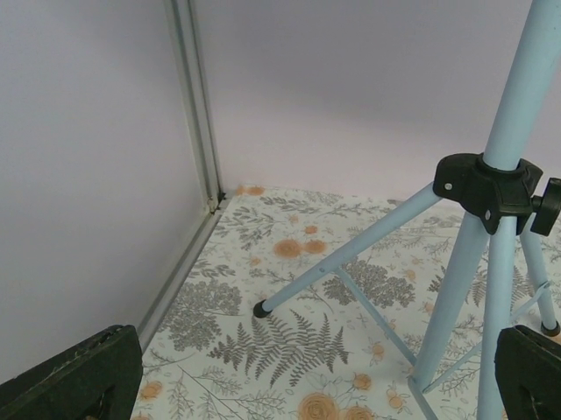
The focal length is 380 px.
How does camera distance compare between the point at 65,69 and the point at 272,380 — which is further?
the point at 272,380

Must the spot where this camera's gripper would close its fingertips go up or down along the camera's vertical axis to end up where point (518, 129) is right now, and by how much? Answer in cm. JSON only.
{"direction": "up", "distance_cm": 7.7}

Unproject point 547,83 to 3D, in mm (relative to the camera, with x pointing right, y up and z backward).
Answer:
(130, 62, -172)

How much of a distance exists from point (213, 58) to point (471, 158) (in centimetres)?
45.7

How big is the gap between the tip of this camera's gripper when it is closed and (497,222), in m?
0.15

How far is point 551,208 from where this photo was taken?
0.20 metres

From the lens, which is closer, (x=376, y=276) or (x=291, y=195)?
(x=376, y=276)

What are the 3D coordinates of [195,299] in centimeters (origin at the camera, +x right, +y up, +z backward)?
(-10.7, -11.5, -49.5)

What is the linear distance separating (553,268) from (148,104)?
23.48 inches

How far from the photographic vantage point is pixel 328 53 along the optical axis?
0.53 meters

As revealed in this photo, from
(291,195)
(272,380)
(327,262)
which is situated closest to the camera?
(327,262)

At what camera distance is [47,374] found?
7.0 centimetres

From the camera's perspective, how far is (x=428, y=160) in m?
0.59

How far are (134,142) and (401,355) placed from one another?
404mm

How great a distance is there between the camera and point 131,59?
457mm

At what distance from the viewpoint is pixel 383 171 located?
0.62 metres

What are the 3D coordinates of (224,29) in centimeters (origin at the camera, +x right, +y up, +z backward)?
(-7.7, 25.5, -54.0)

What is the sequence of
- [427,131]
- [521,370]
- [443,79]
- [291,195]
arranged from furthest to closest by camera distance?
[291,195], [427,131], [443,79], [521,370]

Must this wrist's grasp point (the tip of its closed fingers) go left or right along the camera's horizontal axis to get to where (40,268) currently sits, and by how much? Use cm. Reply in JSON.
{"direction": "left", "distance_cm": 22.7}

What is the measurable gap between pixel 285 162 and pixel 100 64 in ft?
1.06

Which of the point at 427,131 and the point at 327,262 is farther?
the point at 427,131

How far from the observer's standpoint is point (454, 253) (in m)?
0.24

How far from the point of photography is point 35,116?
33.8 centimetres

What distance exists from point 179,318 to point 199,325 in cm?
2.9

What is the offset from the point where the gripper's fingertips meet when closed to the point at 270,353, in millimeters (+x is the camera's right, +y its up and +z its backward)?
(-20, -127, -334)

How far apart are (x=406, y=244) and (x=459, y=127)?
192 millimetres

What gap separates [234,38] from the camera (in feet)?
1.79
